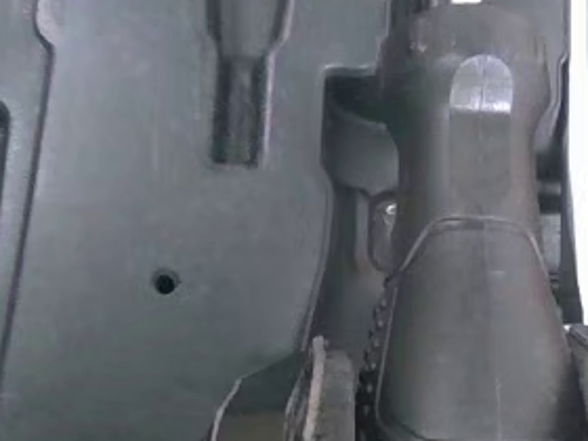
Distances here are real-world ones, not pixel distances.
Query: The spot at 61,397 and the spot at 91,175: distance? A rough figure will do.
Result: Estimated: 3 centimetres.
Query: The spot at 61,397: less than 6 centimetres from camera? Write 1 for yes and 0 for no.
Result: 0
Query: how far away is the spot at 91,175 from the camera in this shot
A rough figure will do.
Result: About 12 centimetres.
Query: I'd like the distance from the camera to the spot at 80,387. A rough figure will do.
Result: It's 11 centimetres away.
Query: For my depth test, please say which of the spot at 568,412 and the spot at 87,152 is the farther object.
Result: The farther one is the spot at 87,152.
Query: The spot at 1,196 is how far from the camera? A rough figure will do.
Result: Around 12 centimetres.
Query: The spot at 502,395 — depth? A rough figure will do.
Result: About 8 centimetres.
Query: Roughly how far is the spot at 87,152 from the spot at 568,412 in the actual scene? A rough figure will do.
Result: 7 centimetres or so.
